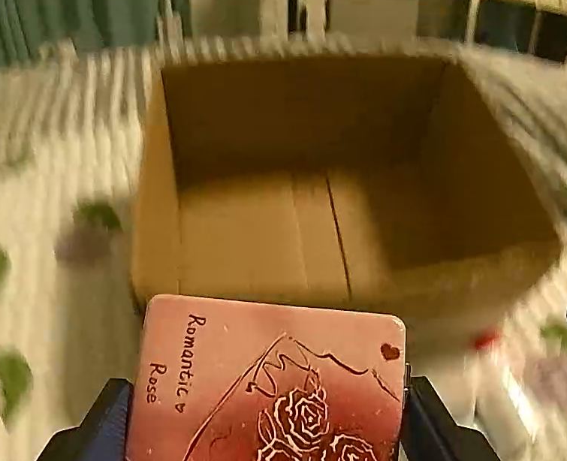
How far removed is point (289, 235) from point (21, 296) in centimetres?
19.8

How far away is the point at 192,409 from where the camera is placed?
9.5 centimetres

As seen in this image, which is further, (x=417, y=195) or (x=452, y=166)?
(x=417, y=195)

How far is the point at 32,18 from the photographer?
1784mm

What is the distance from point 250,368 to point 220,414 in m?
0.013

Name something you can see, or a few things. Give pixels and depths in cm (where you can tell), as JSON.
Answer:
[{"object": "red cap", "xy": [487, 338]}, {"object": "open cardboard box", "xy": [337, 197], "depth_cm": 36.0}, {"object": "flat pink tin", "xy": [262, 444], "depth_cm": 9.1}]

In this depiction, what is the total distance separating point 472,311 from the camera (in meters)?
0.225

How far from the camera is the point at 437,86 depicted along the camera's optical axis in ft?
1.032

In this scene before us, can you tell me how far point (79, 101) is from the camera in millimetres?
446

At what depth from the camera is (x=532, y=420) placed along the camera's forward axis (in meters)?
0.243

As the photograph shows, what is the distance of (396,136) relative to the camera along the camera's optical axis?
0.349 meters

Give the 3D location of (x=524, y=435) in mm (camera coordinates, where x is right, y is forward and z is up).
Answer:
(151, 237, -123)

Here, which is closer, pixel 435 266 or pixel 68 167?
pixel 435 266

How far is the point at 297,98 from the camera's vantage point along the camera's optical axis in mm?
311

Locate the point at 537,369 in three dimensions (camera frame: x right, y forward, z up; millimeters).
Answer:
(171, 265, -89)

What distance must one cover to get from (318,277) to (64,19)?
2.130 meters

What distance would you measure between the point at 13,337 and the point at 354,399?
0.253 meters

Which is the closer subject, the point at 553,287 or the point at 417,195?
the point at 553,287
